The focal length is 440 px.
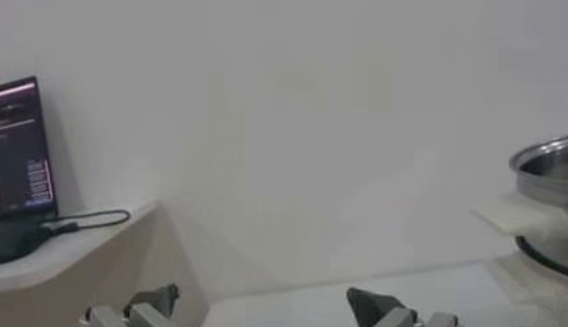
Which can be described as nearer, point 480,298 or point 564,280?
point 564,280

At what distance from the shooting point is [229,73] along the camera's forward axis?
72.8cm

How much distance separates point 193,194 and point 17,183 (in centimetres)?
32.0

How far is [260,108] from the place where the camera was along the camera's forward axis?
2.391 ft

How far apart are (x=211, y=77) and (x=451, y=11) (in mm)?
385

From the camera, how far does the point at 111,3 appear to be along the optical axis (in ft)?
2.416

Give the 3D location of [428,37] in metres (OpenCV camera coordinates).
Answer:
(0.219, -0.191, 0.692)

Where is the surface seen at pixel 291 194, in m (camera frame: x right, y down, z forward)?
(0.012, 0.053, 0.738)

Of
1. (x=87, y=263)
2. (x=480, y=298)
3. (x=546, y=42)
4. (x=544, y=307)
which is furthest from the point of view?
(x=87, y=263)

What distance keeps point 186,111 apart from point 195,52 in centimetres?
10.0

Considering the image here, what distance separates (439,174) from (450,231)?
3.70 inches

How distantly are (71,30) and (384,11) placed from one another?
53.1 cm

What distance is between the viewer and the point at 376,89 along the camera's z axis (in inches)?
27.85

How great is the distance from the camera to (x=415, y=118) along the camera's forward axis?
2.315ft

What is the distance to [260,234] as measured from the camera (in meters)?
0.751

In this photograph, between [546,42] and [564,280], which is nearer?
[564,280]

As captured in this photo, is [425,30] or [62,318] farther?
[62,318]

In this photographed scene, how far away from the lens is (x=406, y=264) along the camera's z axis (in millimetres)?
728

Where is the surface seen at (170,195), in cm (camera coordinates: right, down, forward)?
(-20.4, 5.8, 76.1)

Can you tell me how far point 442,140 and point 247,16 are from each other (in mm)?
369

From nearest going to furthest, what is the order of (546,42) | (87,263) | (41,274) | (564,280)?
(564,280) < (41,274) < (546,42) < (87,263)

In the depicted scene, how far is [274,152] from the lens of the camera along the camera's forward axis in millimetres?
734

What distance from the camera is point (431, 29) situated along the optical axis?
69.0 centimetres
